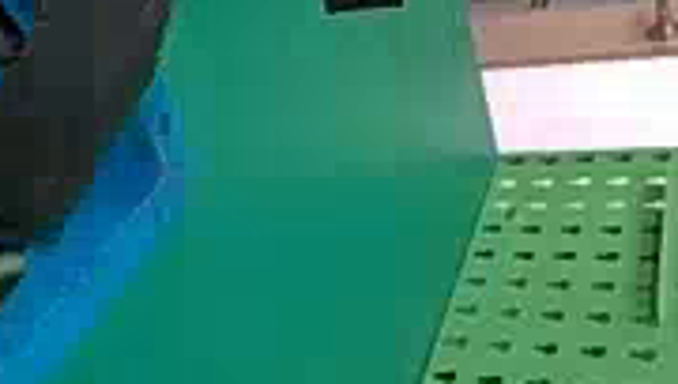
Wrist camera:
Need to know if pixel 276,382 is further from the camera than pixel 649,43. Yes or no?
No
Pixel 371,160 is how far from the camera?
About 78 cm.
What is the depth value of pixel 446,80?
About 99 cm.
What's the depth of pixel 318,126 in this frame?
That's 68 cm.
